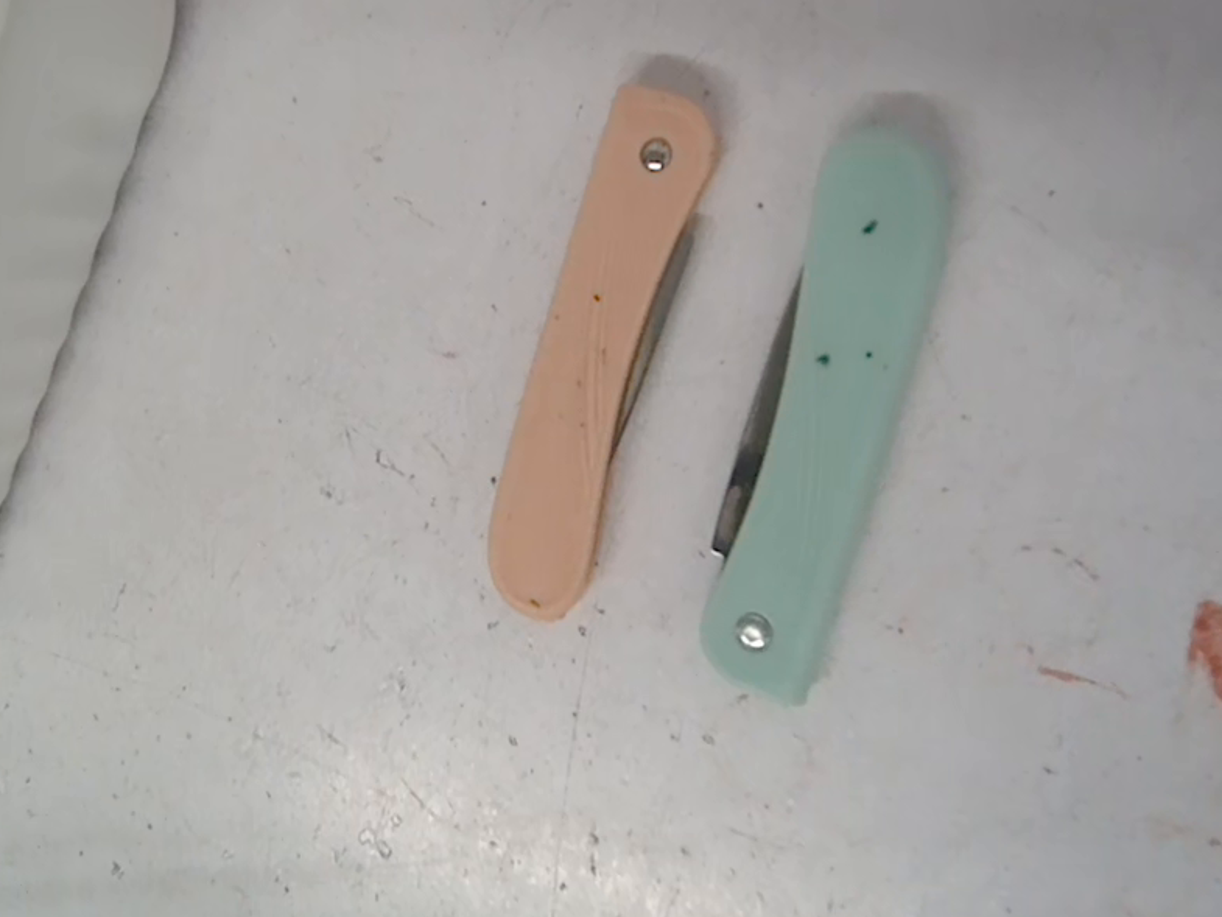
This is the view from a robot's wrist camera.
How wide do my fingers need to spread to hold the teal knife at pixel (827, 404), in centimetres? 2.4
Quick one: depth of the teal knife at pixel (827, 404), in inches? 7.3
